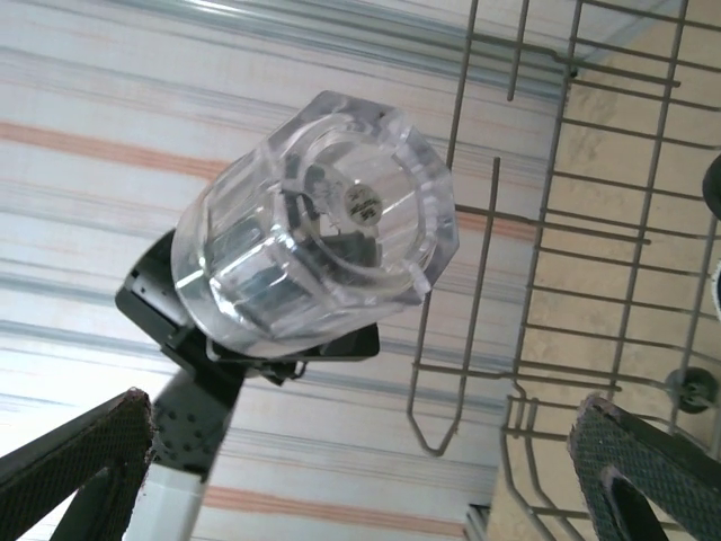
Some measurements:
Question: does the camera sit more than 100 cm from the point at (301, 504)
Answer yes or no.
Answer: no

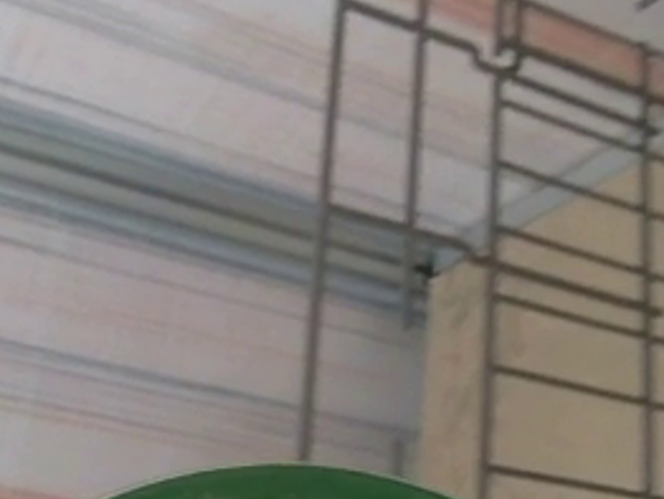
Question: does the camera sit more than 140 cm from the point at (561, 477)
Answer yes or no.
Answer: no

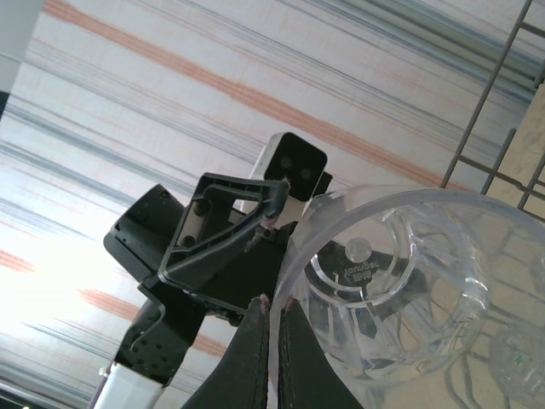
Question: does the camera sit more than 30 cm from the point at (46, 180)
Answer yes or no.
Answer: yes

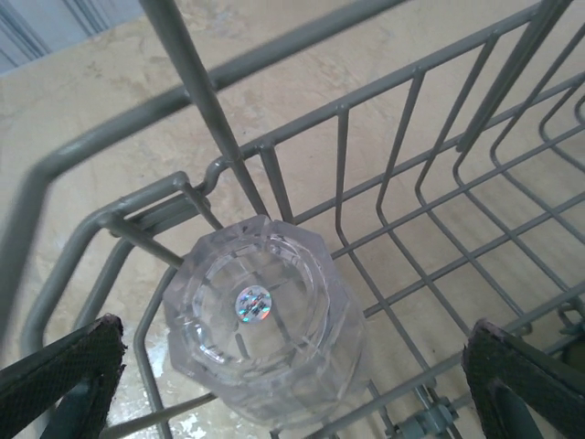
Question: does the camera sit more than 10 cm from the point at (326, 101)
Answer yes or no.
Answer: yes

